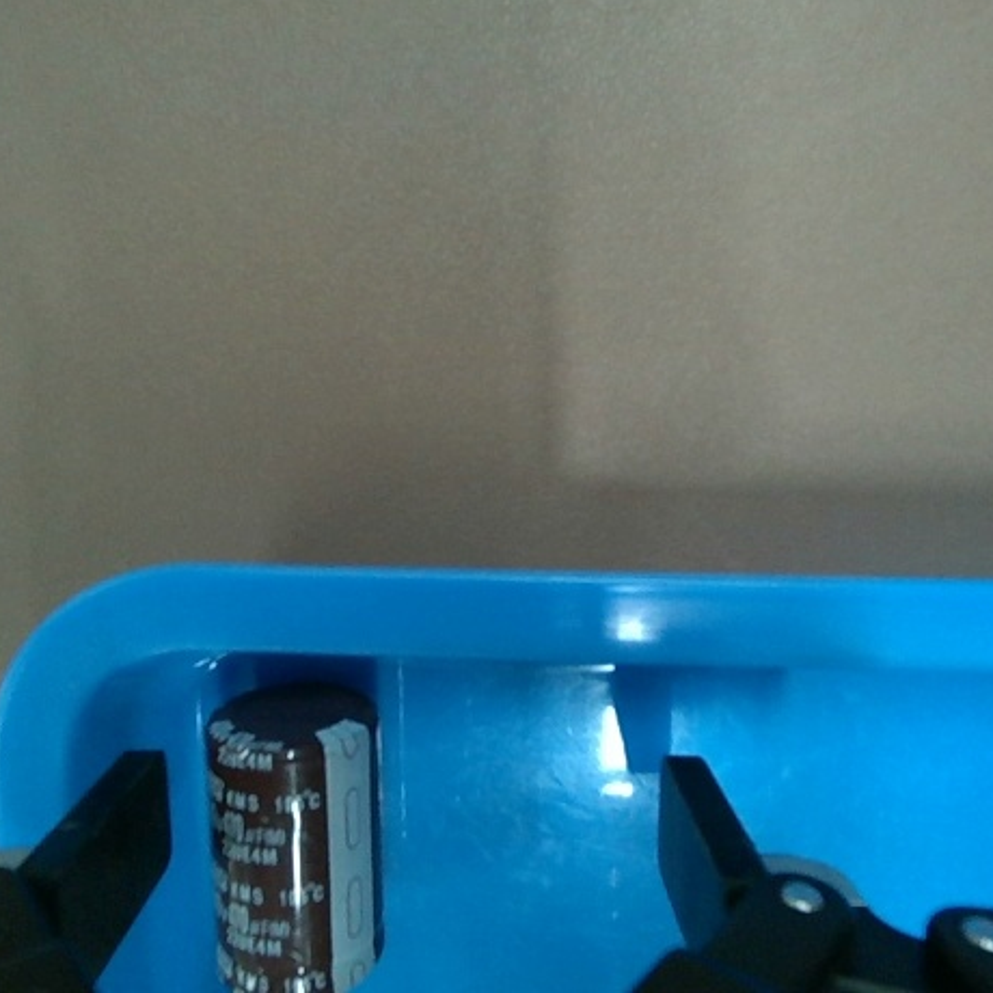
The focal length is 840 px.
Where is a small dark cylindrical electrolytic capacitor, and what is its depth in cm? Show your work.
Position in the image: (294, 750)
Opposite edges: (213, 841), (379, 837)
Apparent size = sqrt((379 - 213)**2 + (841 - 837)**2) = 166 px
Actual size ~ 2.7 cm
Depth = focal length * actual size / apparent size = 840 * 2.7 / 166 = 13.7 cm
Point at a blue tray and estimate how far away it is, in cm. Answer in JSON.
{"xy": [937, 739], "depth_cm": 15.6}
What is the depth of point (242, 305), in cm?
15.1
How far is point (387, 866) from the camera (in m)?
0.164
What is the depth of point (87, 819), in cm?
12.5
